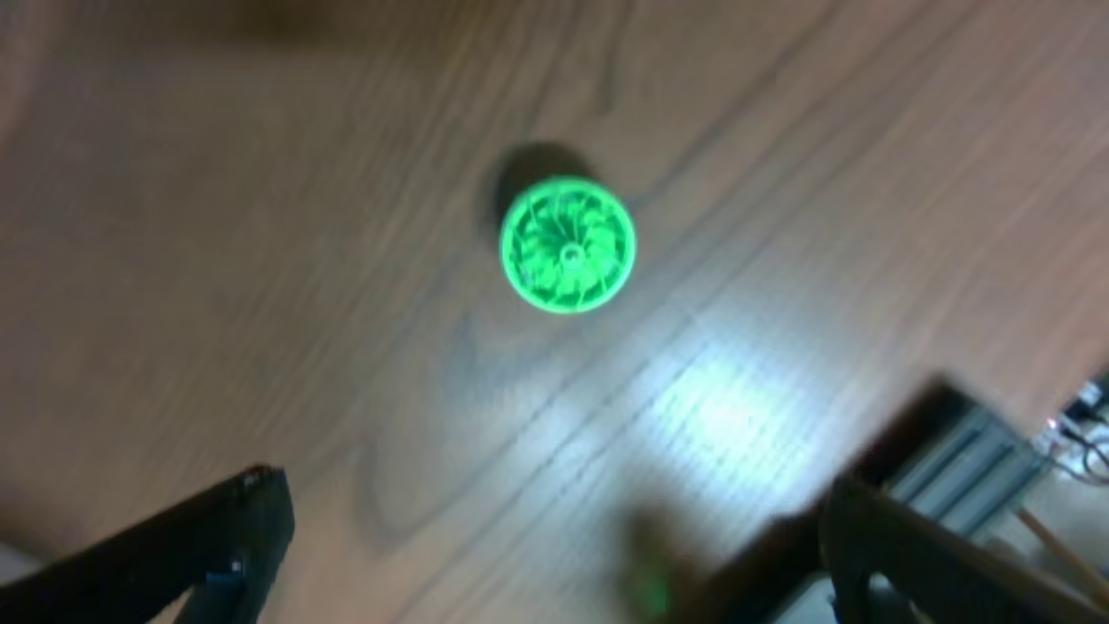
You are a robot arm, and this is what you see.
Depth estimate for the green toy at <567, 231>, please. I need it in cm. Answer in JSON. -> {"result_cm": 21.2}
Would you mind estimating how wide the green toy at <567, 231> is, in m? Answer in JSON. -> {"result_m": 0.051}
